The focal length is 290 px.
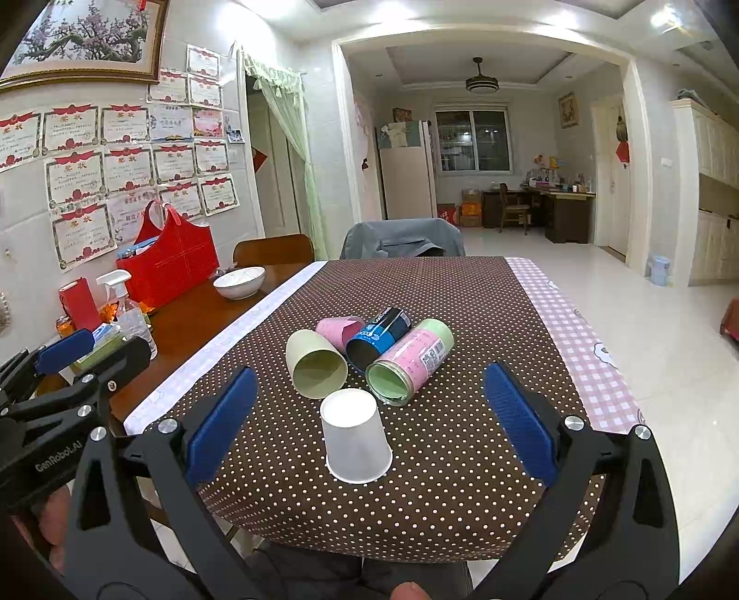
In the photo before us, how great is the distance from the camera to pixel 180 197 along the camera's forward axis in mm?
1074

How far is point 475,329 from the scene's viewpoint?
1.618 ft

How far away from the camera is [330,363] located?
41.0 cm

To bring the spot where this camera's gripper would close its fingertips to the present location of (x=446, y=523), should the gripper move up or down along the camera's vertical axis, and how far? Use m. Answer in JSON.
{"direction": "down", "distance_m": 0.179}

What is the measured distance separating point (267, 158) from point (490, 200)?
11.757ft

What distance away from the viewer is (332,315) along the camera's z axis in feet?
2.034

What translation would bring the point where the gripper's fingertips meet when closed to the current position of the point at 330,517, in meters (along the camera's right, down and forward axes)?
(-0.039, 0.185, 0.073)

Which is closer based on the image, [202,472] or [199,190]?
[202,472]

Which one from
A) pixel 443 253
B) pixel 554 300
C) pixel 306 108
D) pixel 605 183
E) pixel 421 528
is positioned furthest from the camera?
pixel 605 183

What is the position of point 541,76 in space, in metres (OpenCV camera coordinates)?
(2.686, -3.302, 2.966)

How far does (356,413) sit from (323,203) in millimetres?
2497

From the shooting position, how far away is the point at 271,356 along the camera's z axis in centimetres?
48.8

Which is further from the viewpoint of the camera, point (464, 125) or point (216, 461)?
point (464, 125)

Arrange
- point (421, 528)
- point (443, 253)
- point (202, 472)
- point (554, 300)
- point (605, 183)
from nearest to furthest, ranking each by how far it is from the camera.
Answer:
point (202, 472) → point (421, 528) → point (554, 300) → point (443, 253) → point (605, 183)

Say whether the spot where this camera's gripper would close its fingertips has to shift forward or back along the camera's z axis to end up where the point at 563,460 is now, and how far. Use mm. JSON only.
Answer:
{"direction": "back", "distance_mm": 77}

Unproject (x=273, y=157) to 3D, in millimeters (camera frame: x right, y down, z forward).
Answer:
(-890, -1173, 2327)

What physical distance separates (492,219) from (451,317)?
4.441m

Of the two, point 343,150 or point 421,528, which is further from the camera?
point 343,150

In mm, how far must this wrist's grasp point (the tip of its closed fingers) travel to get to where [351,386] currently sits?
288

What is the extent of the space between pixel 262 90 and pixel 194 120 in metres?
0.743

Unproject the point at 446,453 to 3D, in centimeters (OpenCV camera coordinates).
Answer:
(8.3, 18.3, 26.5)

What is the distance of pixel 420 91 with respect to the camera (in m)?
4.113

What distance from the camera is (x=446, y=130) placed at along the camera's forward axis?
4.442 meters

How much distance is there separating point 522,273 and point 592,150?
3.813m

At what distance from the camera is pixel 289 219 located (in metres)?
2.557

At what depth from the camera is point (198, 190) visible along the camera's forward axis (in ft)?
3.883

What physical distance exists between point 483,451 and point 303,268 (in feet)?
2.639
